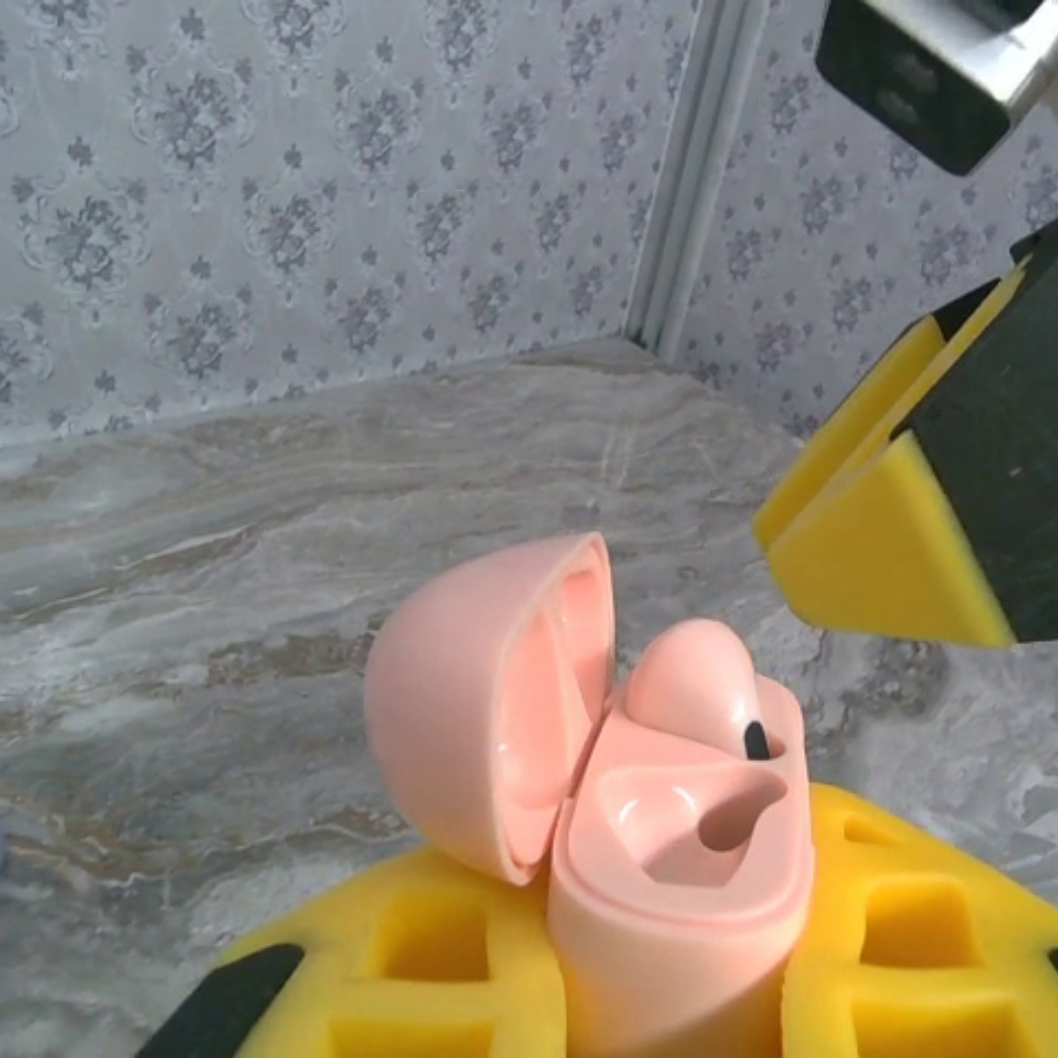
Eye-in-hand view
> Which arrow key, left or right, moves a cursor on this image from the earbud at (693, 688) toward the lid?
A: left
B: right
A: left
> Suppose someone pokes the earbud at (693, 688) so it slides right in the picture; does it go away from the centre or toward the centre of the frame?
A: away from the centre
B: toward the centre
A: away from the centre
